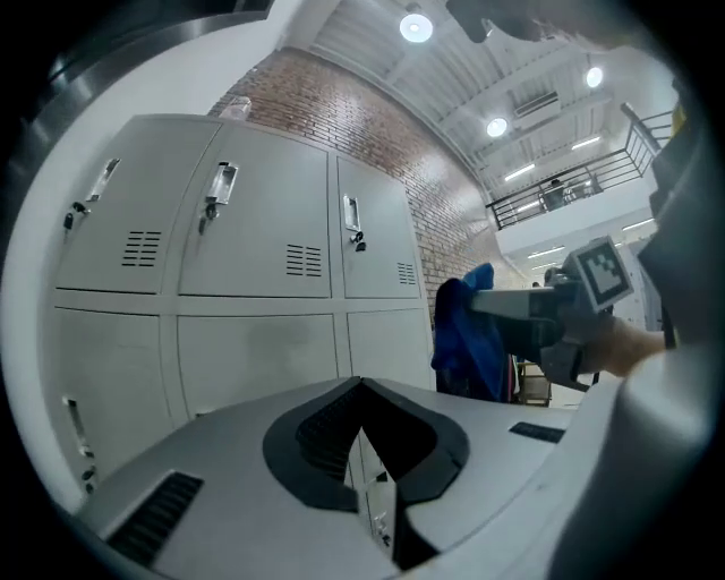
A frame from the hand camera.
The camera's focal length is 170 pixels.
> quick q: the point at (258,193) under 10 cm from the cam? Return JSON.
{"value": false}
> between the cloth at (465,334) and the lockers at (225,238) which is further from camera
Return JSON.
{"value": "lockers"}
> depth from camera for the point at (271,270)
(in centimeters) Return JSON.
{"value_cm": 27.4}
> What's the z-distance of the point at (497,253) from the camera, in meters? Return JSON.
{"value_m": 3.418}
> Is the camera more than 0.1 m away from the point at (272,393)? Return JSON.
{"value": true}
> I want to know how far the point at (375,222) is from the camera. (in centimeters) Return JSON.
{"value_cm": 45.4}
